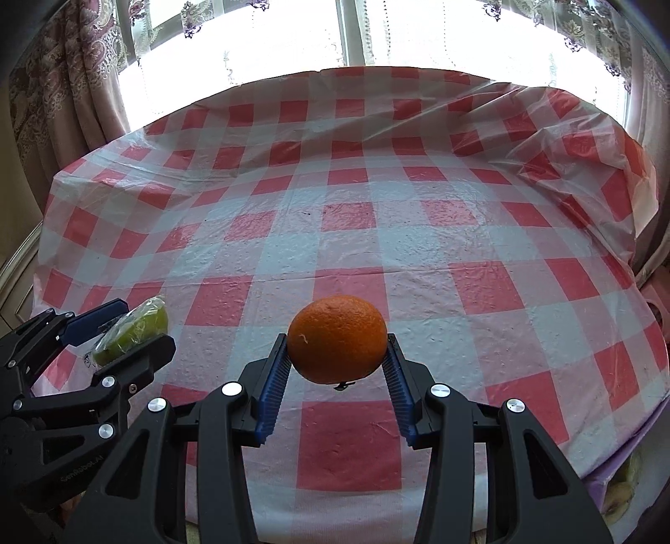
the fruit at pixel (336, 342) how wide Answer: 0.041m
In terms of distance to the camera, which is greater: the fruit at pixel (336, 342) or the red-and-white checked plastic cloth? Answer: the red-and-white checked plastic cloth
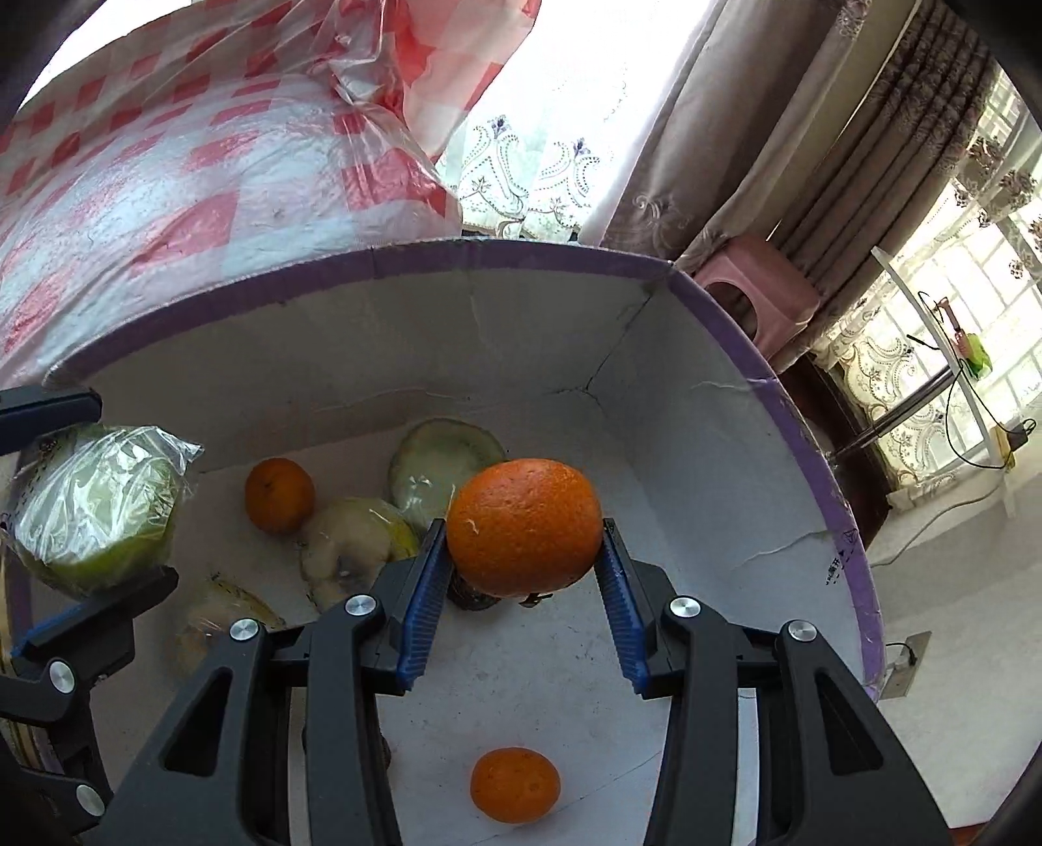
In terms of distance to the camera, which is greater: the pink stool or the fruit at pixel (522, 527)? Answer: the pink stool
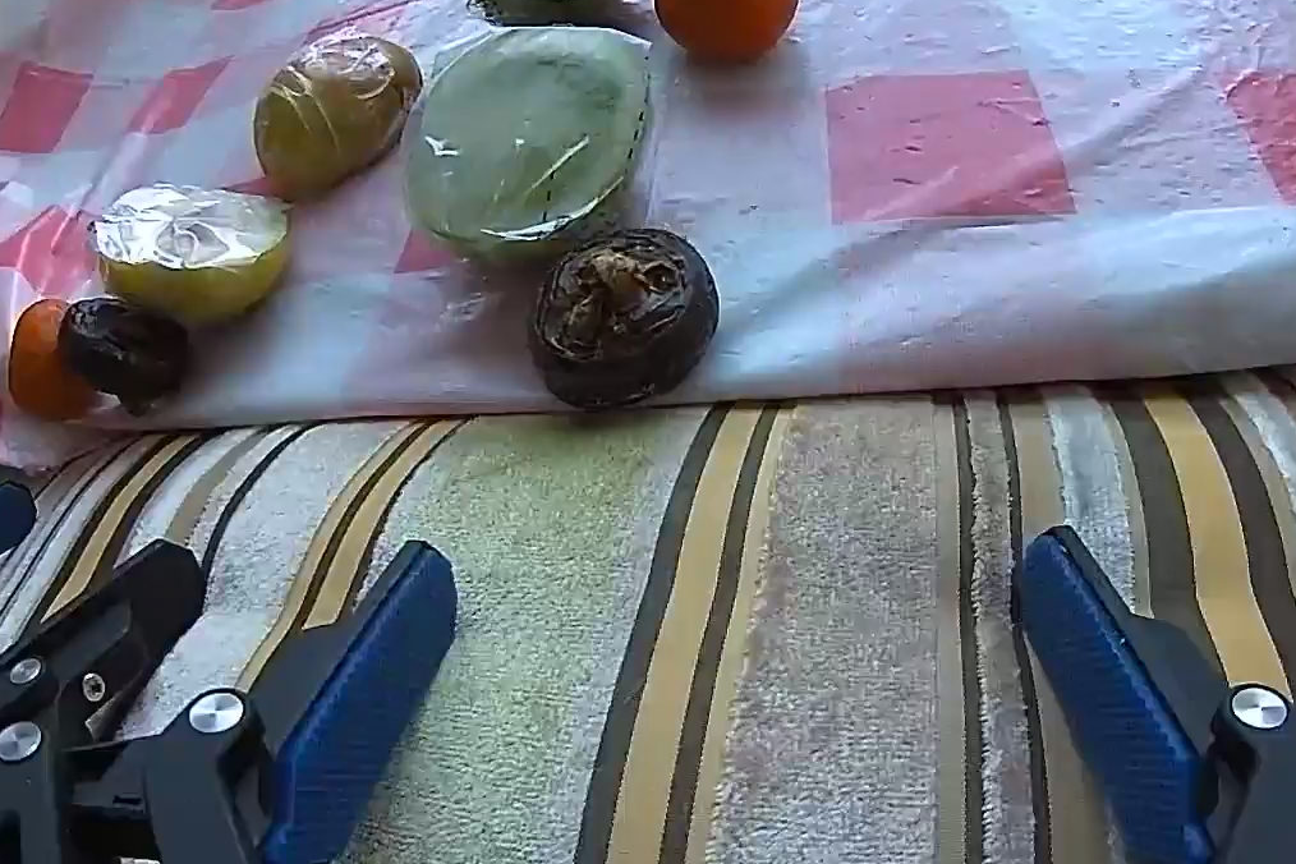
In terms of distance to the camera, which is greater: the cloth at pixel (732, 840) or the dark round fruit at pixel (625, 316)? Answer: the dark round fruit
